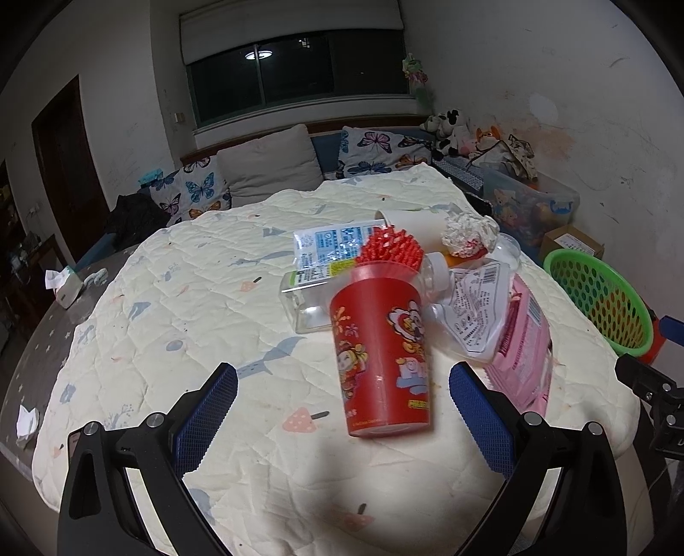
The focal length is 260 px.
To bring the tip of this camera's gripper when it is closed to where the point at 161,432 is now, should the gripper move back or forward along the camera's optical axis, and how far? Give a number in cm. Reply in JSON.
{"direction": "back", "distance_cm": 7.3}

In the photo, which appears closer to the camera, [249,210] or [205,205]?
[249,210]

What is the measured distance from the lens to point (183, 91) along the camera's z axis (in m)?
1.49

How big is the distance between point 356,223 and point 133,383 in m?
0.33

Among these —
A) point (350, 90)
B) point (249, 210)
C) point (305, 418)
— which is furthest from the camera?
point (350, 90)

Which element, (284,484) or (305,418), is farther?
(305,418)

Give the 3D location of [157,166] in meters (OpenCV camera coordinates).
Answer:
(-1.362, -0.922, 1.437)

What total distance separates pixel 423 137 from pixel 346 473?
1876 millimetres

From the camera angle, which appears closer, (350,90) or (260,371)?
(260,371)

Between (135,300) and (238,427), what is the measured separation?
13.28 inches

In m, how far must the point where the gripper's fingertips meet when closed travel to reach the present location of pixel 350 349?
0.04

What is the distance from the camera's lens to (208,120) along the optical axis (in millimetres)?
1863

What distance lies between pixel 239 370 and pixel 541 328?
284 millimetres

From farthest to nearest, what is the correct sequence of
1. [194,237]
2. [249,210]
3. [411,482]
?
[249,210]
[194,237]
[411,482]

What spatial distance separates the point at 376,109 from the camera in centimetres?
192.1

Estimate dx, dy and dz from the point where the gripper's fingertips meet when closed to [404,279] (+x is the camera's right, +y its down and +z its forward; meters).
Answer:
(0.048, -0.044, 0.065)

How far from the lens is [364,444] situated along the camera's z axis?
0.563 ft

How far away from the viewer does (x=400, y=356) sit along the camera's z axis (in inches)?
6.28

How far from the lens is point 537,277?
0.928 feet

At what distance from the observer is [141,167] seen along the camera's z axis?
1389 mm

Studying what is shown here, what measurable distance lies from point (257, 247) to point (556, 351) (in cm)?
44.8

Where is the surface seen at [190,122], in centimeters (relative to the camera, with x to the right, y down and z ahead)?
(-135.2, -150.1, 170.8)

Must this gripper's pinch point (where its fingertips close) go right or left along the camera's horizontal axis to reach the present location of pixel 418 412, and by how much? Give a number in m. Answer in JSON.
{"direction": "right", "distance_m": 0.047}

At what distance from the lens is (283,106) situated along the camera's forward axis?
185.1 centimetres

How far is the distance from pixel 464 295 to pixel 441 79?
2.06 metres

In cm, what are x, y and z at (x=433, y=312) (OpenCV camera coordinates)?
(7.8, 1.8, 21.3)

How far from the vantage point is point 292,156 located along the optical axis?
140.9cm
